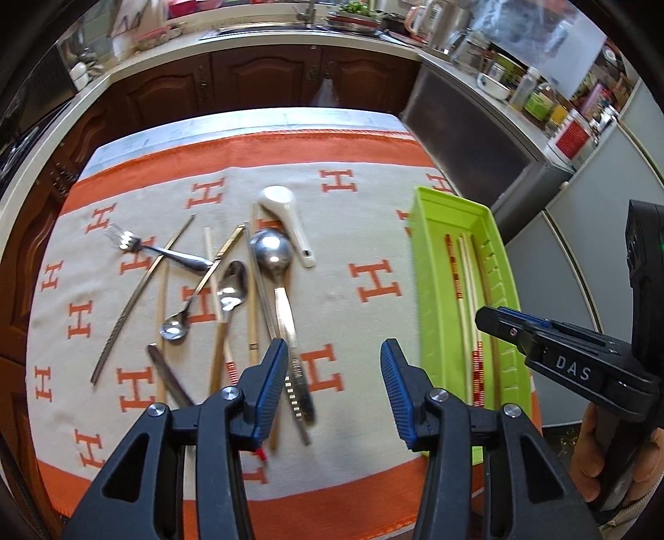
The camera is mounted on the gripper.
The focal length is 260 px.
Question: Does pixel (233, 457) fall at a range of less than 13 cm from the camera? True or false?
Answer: True

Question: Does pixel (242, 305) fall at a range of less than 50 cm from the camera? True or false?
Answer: True

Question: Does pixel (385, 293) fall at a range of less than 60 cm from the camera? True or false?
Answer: True

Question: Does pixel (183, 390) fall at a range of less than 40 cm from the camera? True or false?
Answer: True

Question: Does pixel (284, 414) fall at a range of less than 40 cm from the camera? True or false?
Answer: True

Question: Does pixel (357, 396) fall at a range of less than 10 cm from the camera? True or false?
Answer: False

